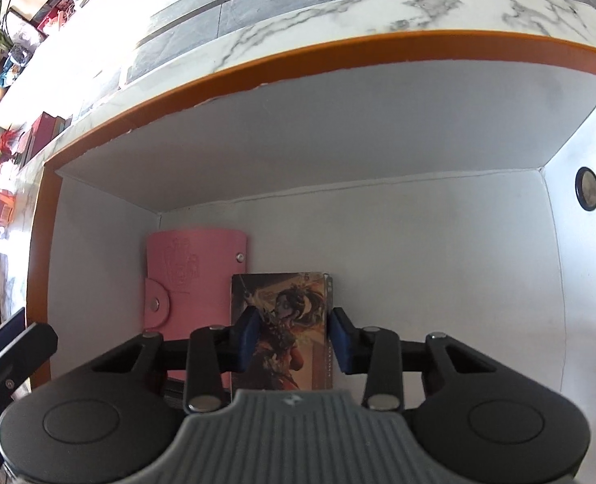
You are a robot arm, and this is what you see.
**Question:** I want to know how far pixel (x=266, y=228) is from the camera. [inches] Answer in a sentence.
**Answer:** It's roughly 7.9 inches from the lens.

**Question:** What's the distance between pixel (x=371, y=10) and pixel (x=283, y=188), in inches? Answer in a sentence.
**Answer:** The distance is about 7.8 inches.

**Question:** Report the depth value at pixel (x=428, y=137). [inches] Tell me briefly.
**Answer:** Depth: 5.1 inches.

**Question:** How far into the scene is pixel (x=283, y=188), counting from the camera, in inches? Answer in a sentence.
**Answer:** I'd say 7.7 inches.

